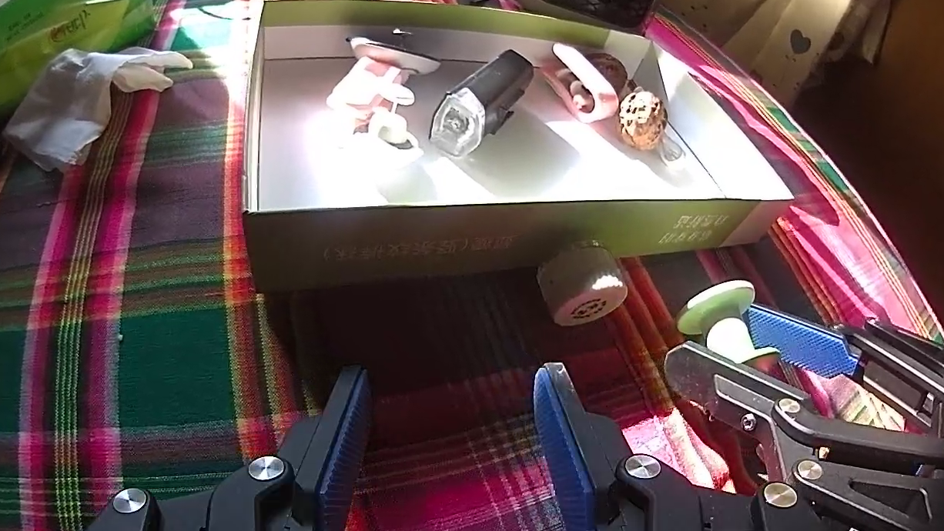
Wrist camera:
Scanning the image column by column from left to right, which do you reach first, the brown nut at (644, 121) or the black light? Answer: the black light
Starting at the black light in the picture, which horizontal direction leads toward the brown nut at (644, 121), right or left? Answer: right
In a NumPy image array indexed as img[row, col] with row 0 at the top, is the row index of the brown nut at (644, 121) smaller than that of the round white cap at (583, 286)? Answer: yes
To touch the round white cap at (583, 286), would the camera have to travel farther than the brown nut at (644, 121) is from it? Answer: no
